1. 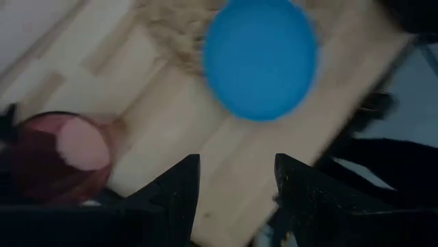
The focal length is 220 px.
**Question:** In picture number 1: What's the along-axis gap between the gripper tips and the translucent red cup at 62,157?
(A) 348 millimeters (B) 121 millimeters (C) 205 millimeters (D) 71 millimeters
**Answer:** C

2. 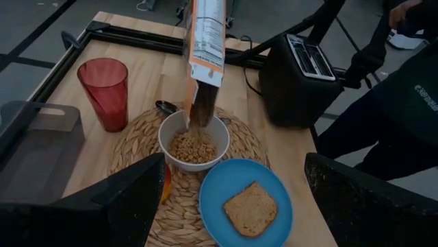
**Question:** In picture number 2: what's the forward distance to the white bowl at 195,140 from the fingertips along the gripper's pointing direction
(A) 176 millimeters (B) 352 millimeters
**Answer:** B

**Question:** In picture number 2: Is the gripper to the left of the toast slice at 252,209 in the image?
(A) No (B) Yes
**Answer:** B

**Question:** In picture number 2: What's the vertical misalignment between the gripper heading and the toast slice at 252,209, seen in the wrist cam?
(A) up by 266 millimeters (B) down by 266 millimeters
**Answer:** B

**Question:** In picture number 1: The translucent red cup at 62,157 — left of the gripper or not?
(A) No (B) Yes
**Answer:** B

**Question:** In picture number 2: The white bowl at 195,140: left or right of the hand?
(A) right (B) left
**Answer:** B

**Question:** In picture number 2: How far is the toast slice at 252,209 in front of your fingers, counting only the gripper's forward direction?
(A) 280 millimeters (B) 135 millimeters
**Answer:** A

